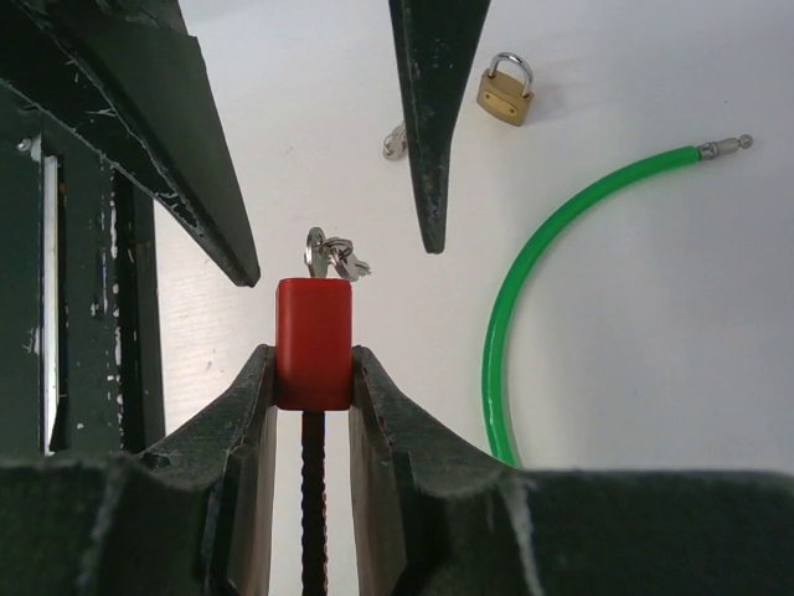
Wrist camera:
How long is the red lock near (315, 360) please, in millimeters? Approx. 30mm.
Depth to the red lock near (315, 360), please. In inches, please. Approx. 4.8in.
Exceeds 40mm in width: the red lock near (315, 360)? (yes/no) No.
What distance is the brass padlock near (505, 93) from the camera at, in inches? Approx. 14.0in.
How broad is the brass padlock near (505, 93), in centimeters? Approx. 3.6cm.
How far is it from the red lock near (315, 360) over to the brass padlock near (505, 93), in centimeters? Approx. 30.4cm.
